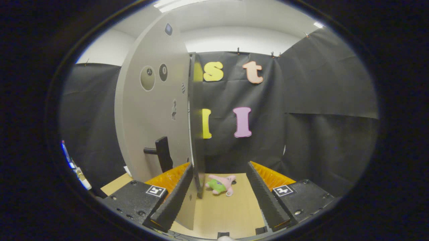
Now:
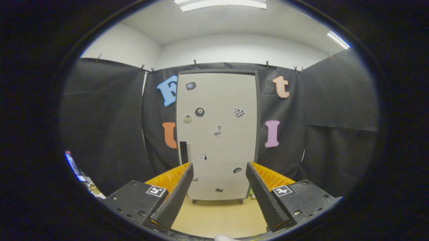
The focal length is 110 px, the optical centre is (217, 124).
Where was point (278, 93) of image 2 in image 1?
[249, 79]
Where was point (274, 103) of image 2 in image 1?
[245, 89]
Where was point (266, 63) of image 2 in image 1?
[237, 49]
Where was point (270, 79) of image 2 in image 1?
[240, 64]
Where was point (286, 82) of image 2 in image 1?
[259, 67]
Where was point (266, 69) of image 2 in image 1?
[237, 55]
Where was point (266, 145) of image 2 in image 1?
[235, 135]
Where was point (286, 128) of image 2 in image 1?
[260, 117]
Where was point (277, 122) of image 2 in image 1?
[248, 109]
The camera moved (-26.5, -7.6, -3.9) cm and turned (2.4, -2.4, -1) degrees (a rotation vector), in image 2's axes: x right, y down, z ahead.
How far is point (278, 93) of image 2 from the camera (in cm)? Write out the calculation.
In image 1: (249, 79)
Lens distortion: too large to triangulate
Depth ≈ 91.1 cm
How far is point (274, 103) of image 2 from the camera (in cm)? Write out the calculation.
In image 1: (245, 89)
Lens distortion: too large to triangulate
Depth ≈ 92.7 cm
